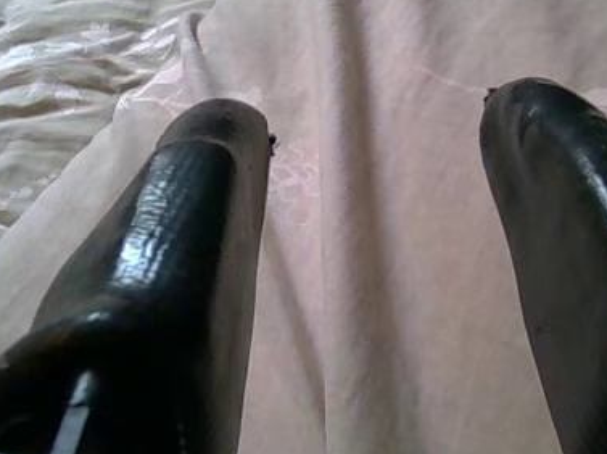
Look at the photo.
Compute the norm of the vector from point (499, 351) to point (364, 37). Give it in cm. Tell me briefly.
It comes to 19.8cm.
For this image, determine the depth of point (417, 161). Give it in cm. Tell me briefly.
Point (417, 161) sits about 29.8cm away.
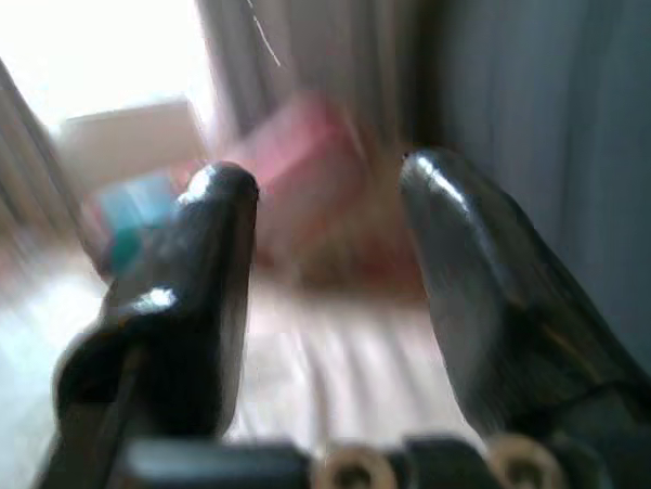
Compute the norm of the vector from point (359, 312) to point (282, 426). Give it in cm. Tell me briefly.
It comes to 34.4cm.
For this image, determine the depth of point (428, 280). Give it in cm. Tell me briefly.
Point (428, 280) sits about 8.7cm away.
